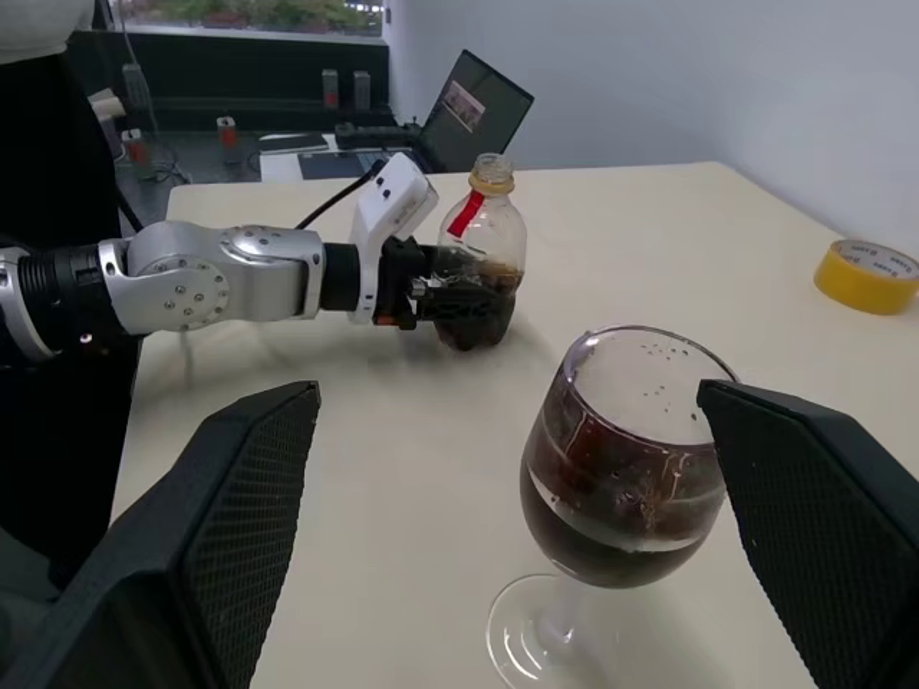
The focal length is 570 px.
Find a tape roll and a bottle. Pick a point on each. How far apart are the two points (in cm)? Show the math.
Tape roll: at (872, 279), depth ≈ 57.1 cm
Bottle: at (483, 233), depth ≈ 39.4 cm
Gap across the image ≈ 40.8 cm
Depth gap = 57.1 - 39.4 = 17.7 cm
Distance = sqrt(gap across the image^2 + depth gap^2) = sqrt(40.8^2 + 17.7^2) = 44.5 cm
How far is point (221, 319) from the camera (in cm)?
35.7
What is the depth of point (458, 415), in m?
0.409
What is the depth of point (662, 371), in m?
0.193
